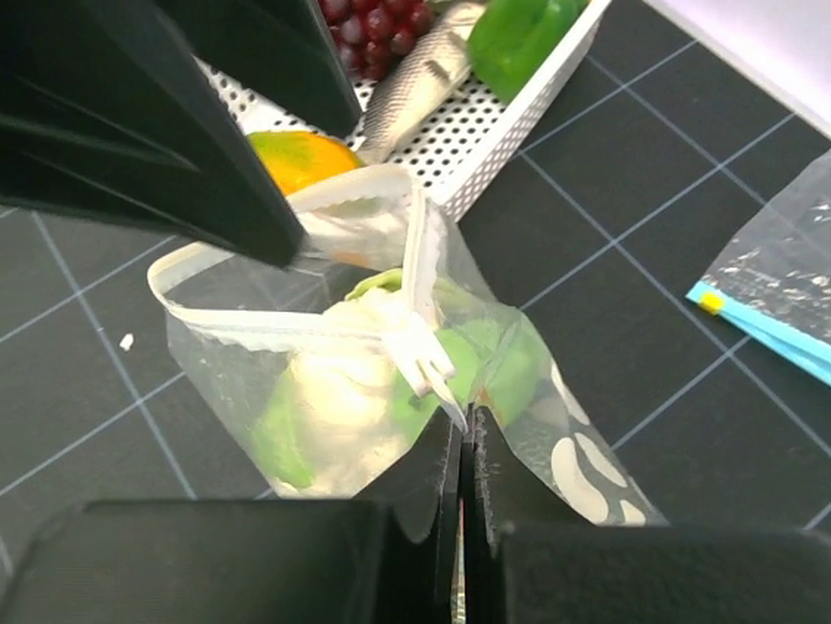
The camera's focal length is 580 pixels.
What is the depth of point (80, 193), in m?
0.134
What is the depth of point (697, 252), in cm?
40.1
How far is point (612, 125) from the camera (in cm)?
44.7
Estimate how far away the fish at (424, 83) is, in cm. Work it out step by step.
Actual size ≈ 4.4 cm
Opposite edges: (401, 62), (443, 100)
Size in pixels = √((443 - 401)² + (100 - 62)²) = 57 px
Distance = focal length · actual size / size in pixels = 580 · 4.4 / 57 = 44.8 cm
